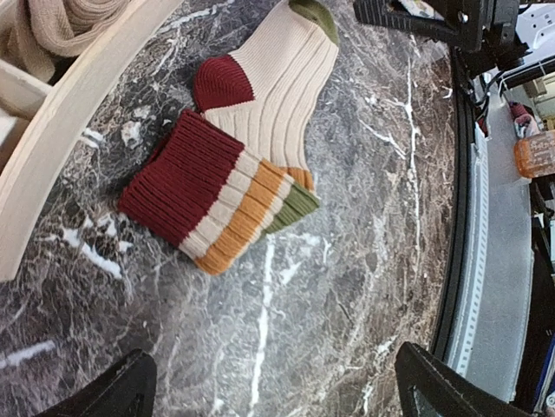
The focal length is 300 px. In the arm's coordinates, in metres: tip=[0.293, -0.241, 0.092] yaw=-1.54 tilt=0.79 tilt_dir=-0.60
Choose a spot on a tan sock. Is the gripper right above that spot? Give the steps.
Tan sock: pixel (257, 91)
Going straight down, the gripper lands at: (207, 328)
Error right in the picture ~ 0.029 m
Error up in the picture ~ 0.153 m
Picture right, in the arm's axes = (cos(yaw), sin(yaw)) = (cos(-1.54), sin(-1.54)) = (0.031, -1.000)
Picture up, in the arm's axes = (-sin(yaw), cos(yaw)) = (1.000, 0.031)
Move = error right * picture right + error up * picture up = 0.029 * (0.031, -1.000) + 0.153 * (1.000, 0.031) = (0.154, -0.024) m
Goal = tip + move = (0.293, -0.241) + (0.154, -0.024) = (0.447, -0.265) m
Distance to move = sqrt(0.154**2 + (-0.024)**2) = 0.156 m
Lined up (within 0.02 m)? 0.156 >= 0.02, so no
